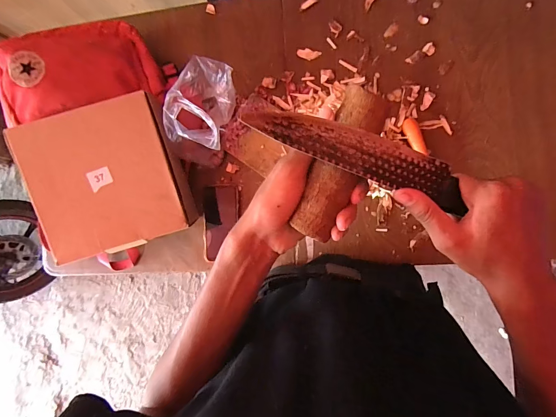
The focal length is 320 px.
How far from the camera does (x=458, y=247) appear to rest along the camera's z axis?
10.47 inches

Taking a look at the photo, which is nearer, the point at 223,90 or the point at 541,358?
the point at 541,358

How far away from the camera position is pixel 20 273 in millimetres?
1468

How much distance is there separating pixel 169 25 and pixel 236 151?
0.326 meters

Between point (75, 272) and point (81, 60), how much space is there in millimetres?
471

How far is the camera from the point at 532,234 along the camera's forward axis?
25.5 centimetres

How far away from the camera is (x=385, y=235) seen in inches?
25.75

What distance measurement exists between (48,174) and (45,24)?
38.10 inches

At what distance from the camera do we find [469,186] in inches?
10.60

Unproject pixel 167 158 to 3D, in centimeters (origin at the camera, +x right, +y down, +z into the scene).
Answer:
(-20.2, -9.2, 59.8)

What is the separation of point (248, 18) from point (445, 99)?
456 millimetres

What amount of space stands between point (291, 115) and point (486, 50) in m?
0.607

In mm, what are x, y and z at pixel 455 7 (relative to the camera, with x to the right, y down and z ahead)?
(350, -396, 643)

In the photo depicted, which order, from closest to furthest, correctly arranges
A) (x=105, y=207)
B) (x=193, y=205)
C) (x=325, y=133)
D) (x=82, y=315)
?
(x=325, y=133) → (x=105, y=207) → (x=193, y=205) → (x=82, y=315)

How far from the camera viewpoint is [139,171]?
597mm

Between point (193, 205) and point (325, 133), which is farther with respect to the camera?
point (193, 205)

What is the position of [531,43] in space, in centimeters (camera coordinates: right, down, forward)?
(48.4, -31.4, 61.9)

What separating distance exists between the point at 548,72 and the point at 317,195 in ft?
2.107

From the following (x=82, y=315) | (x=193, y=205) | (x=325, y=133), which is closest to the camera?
(x=325, y=133)

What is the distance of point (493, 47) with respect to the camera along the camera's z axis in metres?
0.631

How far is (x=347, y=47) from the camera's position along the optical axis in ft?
2.237

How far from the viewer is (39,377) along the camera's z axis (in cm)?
160.3

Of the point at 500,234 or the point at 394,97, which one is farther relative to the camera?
the point at 394,97
